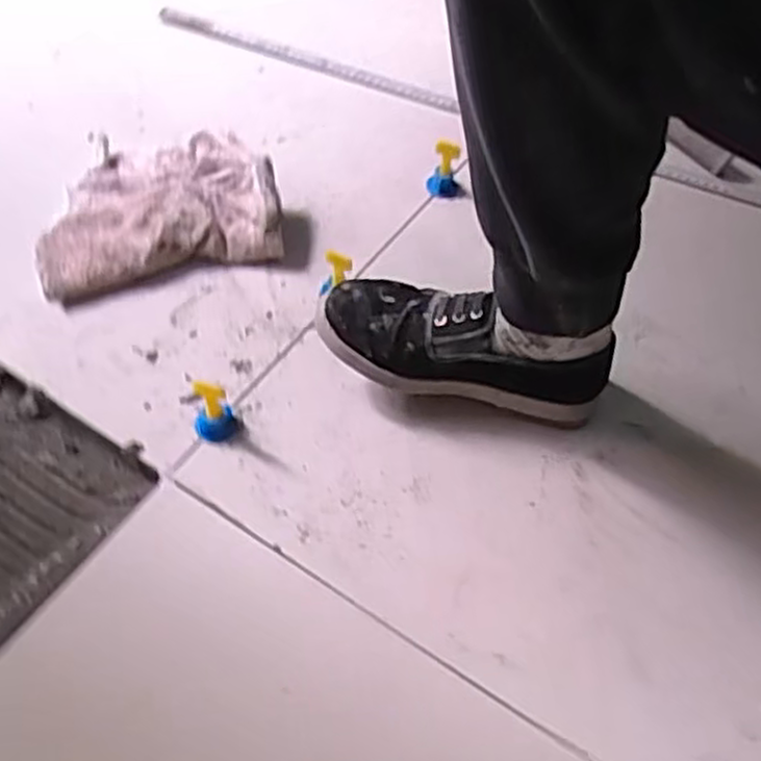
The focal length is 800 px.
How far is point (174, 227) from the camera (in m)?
0.742
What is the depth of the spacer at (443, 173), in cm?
81.3
